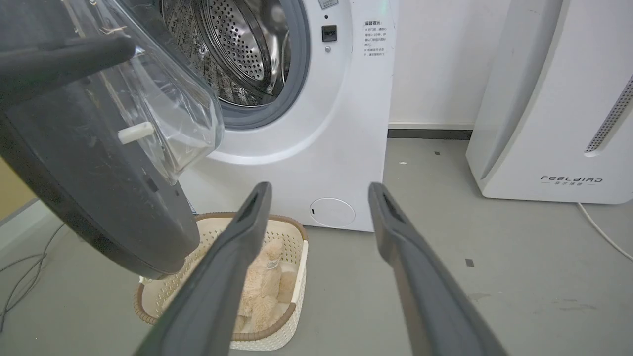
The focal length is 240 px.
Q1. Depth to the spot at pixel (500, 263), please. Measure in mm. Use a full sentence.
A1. In camera coordinates, the spot at pixel (500, 263) has a depth of 549 mm.

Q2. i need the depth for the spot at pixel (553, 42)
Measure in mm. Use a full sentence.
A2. The camera is separated from the spot at pixel (553, 42) by 424 mm.

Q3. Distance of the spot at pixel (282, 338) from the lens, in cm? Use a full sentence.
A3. The camera sees the spot at pixel (282, 338) at a depth of 41.6 cm.

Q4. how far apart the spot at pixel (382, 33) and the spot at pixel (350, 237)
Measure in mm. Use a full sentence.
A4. The distance from the spot at pixel (382, 33) to the spot at pixel (350, 237) is 479 mm.

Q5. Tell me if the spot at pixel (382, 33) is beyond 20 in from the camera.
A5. no

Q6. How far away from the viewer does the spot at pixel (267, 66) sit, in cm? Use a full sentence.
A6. The distance from the camera to the spot at pixel (267, 66) is 79.5 cm.

